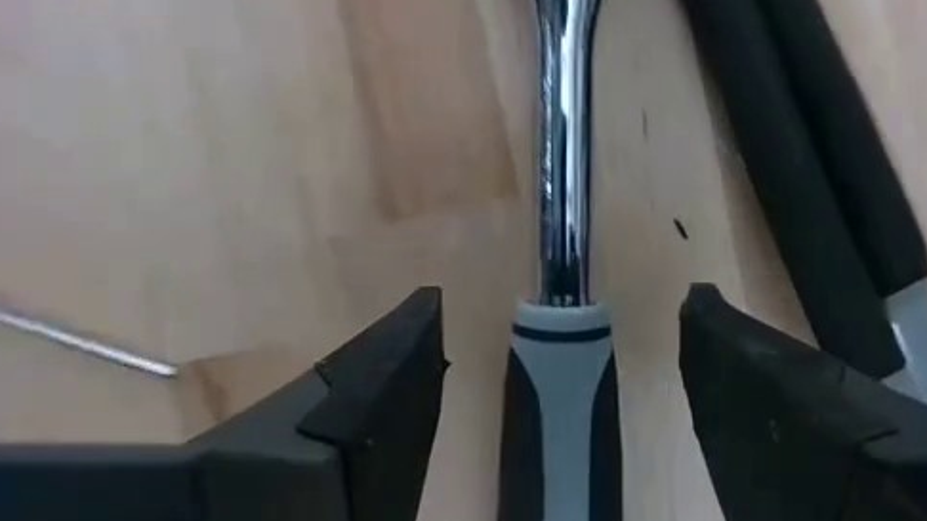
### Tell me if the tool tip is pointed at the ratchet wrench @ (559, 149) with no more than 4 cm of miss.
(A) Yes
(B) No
A

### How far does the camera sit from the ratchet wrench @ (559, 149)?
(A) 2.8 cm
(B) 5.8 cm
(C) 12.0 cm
C

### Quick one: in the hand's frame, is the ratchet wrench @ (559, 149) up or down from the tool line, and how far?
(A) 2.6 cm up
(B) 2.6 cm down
A

